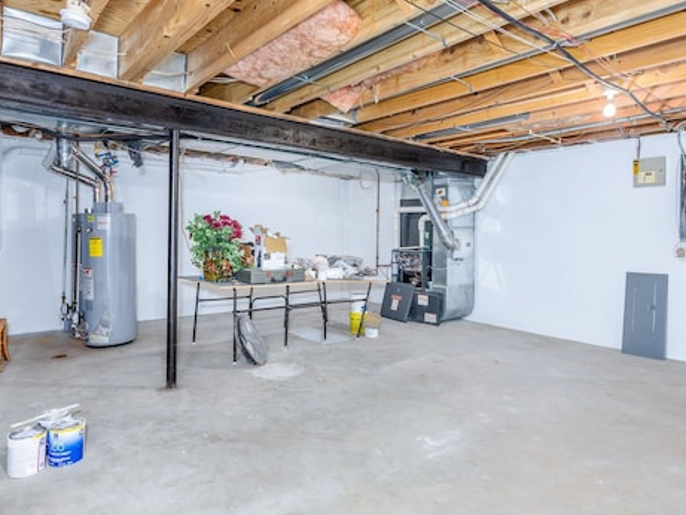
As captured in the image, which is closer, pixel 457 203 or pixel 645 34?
pixel 645 34

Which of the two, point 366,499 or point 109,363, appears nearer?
point 366,499

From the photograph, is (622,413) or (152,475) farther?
(622,413)

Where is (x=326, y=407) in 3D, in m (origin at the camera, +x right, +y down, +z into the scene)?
(-0.11, 1.05, 3.19)

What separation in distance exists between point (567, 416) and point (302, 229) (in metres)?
5.08

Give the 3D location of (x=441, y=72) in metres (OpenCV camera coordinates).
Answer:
(0.68, -1.27, 3.00)

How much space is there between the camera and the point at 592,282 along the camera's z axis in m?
5.13

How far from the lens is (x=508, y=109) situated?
12.5 ft

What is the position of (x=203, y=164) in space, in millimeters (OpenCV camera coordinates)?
(-1959, -1314, 6245)

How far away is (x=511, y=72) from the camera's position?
10.0 ft

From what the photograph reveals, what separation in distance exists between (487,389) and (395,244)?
441 centimetres

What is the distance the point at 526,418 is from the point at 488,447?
554mm

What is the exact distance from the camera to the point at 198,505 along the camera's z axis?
6.78 feet

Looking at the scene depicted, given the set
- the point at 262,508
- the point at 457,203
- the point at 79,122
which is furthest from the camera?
the point at 457,203

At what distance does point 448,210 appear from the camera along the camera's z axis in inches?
235

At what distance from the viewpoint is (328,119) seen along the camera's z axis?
4235 mm

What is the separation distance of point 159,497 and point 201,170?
491 centimetres

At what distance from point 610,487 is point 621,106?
3059 mm

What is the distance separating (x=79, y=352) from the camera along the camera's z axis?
4.50m

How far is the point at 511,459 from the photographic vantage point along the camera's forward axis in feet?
8.16

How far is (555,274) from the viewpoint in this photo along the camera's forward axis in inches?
214

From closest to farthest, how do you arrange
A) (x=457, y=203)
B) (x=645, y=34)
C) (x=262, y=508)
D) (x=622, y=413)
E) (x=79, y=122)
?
(x=262, y=508) < (x=645, y=34) < (x=622, y=413) < (x=79, y=122) < (x=457, y=203)

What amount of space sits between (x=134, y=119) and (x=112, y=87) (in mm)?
249
